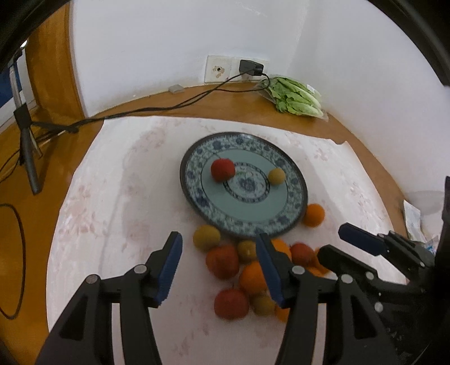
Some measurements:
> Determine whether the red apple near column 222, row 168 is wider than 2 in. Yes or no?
no
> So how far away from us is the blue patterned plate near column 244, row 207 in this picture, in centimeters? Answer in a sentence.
In camera coordinates, the blue patterned plate near column 244, row 207 has a depth of 20.7 cm.
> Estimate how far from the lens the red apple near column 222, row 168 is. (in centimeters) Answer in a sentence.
The camera is separated from the red apple near column 222, row 168 by 20.2 cm.
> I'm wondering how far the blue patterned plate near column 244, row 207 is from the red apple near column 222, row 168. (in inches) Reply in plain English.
Straight-line distance, the red apple near column 222, row 168 to the blue patterned plate near column 244, row 207: 2.1 in.
